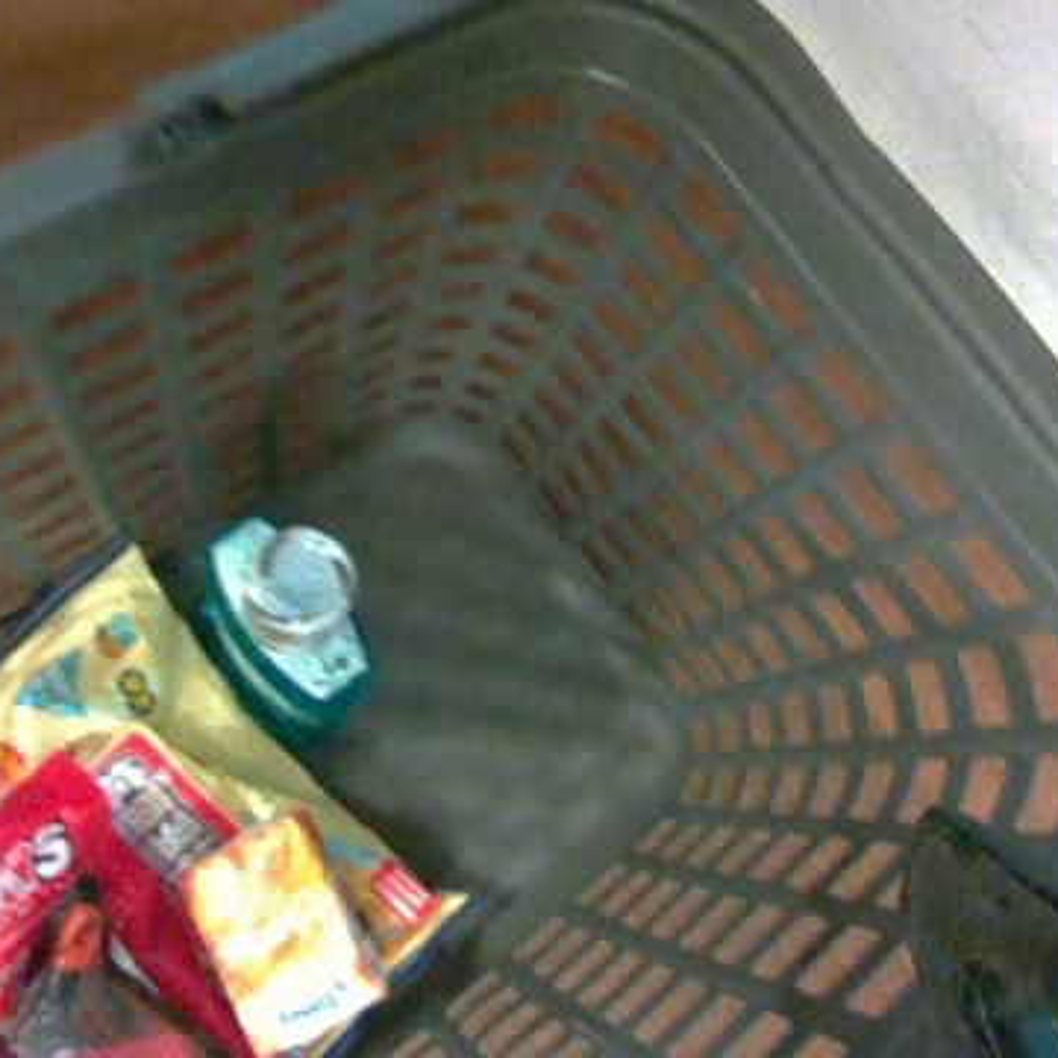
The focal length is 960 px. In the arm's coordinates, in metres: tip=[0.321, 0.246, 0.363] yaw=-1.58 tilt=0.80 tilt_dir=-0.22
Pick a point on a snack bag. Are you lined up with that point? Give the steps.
Snack bag: pixel (301, 971)
Spot straight below the gripper: (285, 854)
Offset right in the image ≈ 0.008 m
Offset up in the image ≈ -0.040 m
Image right, in the arm's axes = (cos(yaw), sin(yaw)) = (cos(-1.58), sin(-1.58)) = (-0.009, -1.000)
Image up, in the arm's axes = (-sin(yaw), cos(yaw)) = (1.000, -0.009)
Move = offset right · image right + offset up · image up = 0.008 · (-0.009, -1.000) + (-0.040) · (1.000, -0.009) = (-0.040, -0.008) m
Target = tip + move = (0.321, 0.246) + (-0.040, -0.008) = (0.281, 0.238) m
Length of the move = √((-0.040)² + (-0.008)²) = 0.041 m
Lined up (within 0.02 m)? 0.041 ≥ 0.02, so no
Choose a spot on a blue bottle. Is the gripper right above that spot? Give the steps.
Blue bottle: pixel (286, 645)
Spot straight below the gripper: (285, 854)
Offset right in the image ≈ -0.008 m
Offset up in the image ≈ 0.064 m
Image right, in the arm's axes = (cos(yaw), sin(yaw)) = (cos(-1.58), sin(-1.58)) = (-0.009, -1.000)
Image up, in the arm's axes = (-sin(yaw), cos(yaw)) = (1.000, -0.009)
Move = offset right · image right + offset up · image up = -0.008 · (-0.009, -1.000) + 0.064 · (1.000, -0.009) = (0.064, 0.007) m
Target = tip + move = (0.321, 0.246) + (0.064, 0.007) = (0.385, 0.253) m
Length of the move = √(0.064² + 0.007²) = 0.064 m
Lined up (within 0.02 m)? 0.064 ≥ 0.02, so no
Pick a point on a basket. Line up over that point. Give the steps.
Basket: pixel (504, 254)
Spot straight below the gripper: (285, 854)
Offset right in the image ≈ 0.065 m
Offset up in the image ≈ 0.216 m
Image right, in the arm's axes = (cos(yaw), sin(yaw)) = (cos(-1.58), sin(-1.58)) = (-0.009, -1.000)
Image up, in the arm's axes = (-sin(yaw), cos(yaw)) = (1.000, -0.009)
Move = offset right · image right + offset up · image up = 0.065 · (-0.009, -1.000) + 0.216 · (1.000, -0.009) = (0.215, -0.067) m
Target = tip + move = (0.321, 0.246) + (0.215, -0.067) = (0.536, 0.179) m
Length of the move = √(0.215² + (-0.067)²) = 0.225 m
Already lined up (within 0.02 m)? 0.225 ≥ 0.02, so no
